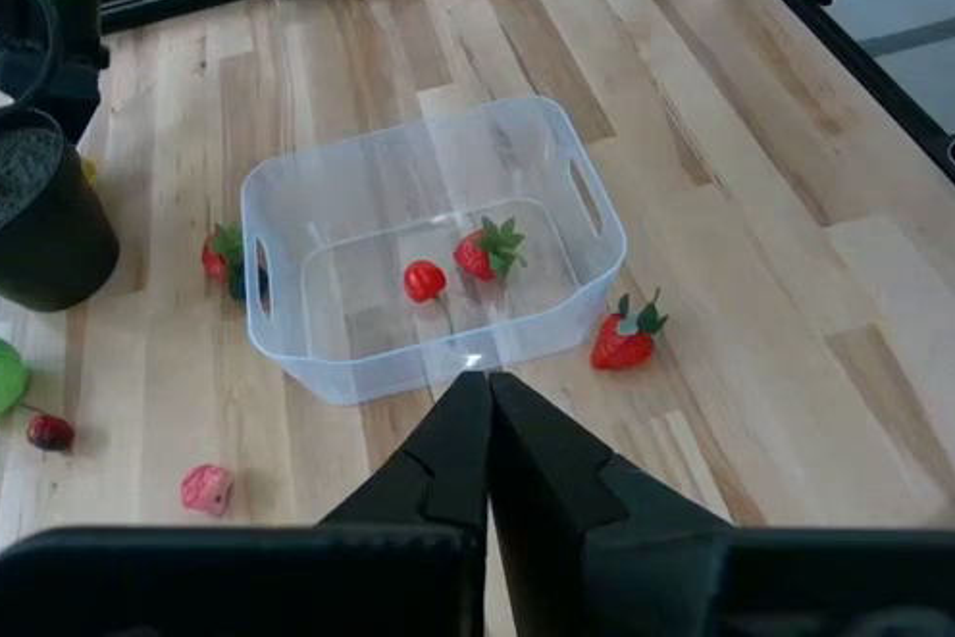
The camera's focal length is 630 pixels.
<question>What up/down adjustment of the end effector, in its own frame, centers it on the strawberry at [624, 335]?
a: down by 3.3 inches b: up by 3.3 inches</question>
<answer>a</answer>
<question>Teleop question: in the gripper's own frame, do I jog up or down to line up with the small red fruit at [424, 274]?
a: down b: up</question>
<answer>a</answer>
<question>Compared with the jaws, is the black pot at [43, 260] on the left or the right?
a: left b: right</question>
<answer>a</answer>
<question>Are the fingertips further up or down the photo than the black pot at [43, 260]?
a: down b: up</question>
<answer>a</answer>
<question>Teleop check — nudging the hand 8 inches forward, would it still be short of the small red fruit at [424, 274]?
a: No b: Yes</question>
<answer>b</answer>
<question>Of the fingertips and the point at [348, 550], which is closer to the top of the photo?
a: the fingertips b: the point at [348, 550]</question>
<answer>a</answer>
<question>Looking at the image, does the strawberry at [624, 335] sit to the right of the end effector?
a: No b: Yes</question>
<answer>b</answer>
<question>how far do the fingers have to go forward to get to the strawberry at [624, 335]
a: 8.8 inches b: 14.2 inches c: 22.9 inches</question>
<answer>a</answer>
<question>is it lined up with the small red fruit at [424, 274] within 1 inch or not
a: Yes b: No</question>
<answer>b</answer>
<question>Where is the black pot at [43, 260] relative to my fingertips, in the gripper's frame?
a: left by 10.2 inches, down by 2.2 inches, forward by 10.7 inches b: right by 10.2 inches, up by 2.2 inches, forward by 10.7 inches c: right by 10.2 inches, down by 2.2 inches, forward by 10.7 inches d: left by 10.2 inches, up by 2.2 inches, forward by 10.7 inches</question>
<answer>a</answer>
